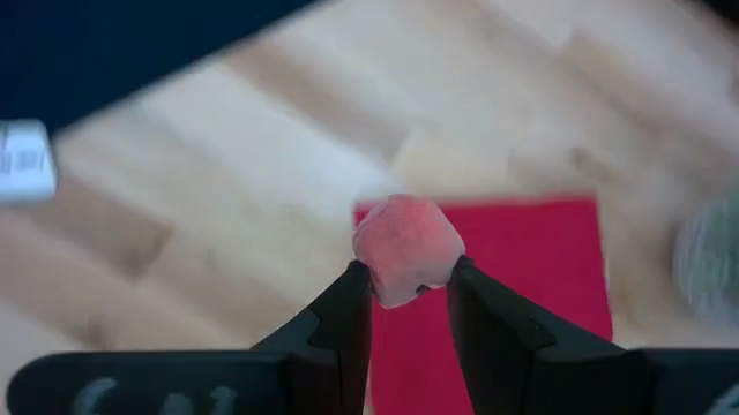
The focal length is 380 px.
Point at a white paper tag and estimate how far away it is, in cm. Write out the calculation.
Position in the image: (27, 157)
Edges: (28, 120), (28, 200)
Size in pixels = 200 - 120 = 80 px
Physical size ≈ 4.5 cm
Depth = focal length · physical size / size in pixels = 380 · 4.5 / 80 = 21.4 cm
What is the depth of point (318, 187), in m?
0.23
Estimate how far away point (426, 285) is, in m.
0.11
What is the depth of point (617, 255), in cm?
25.1
